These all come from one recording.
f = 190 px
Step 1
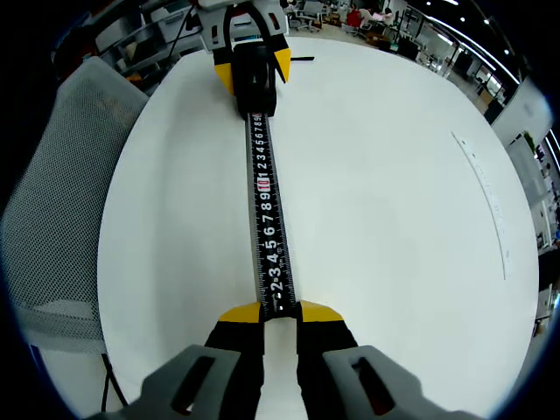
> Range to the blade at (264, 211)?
140 millimetres
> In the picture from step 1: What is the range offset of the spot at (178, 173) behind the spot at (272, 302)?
55 millimetres
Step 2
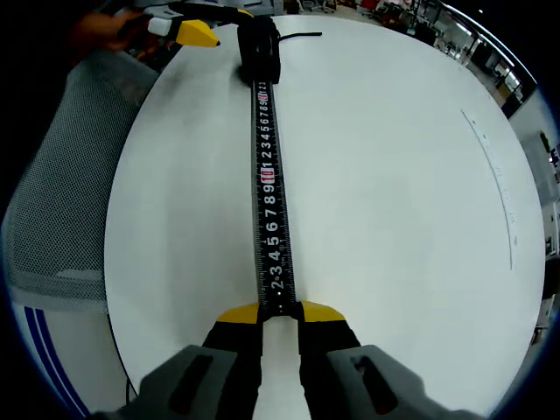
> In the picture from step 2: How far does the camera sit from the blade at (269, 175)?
134 millimetres
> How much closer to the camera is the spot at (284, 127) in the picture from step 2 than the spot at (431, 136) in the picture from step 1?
40 millimetres
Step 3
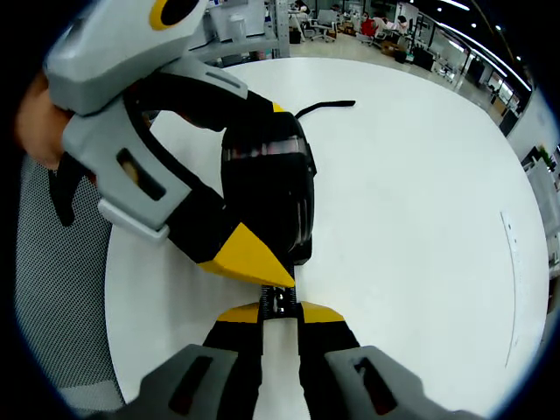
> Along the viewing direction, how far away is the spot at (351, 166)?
173 millimetres
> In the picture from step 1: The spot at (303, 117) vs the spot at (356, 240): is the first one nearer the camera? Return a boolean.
false
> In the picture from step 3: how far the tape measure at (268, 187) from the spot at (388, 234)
121 millimetres
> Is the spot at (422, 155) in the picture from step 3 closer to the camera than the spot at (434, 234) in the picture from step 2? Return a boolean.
false
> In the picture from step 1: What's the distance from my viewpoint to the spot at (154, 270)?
131 millimetres
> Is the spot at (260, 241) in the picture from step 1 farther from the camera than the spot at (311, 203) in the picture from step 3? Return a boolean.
true
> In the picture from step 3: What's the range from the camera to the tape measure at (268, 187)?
78 millimetres
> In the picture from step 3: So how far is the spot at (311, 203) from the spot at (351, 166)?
113 millimetres
